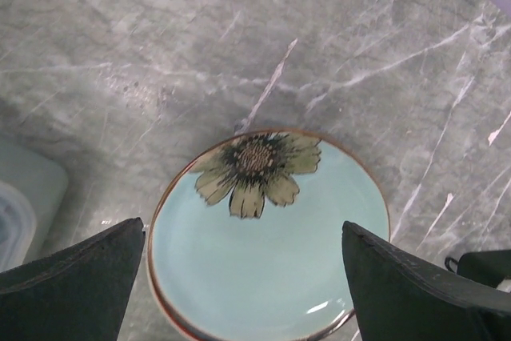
Along the tool axis, the speckled teal plate near x=257, y=206 sits beyond the tool tip by nine centimetres.
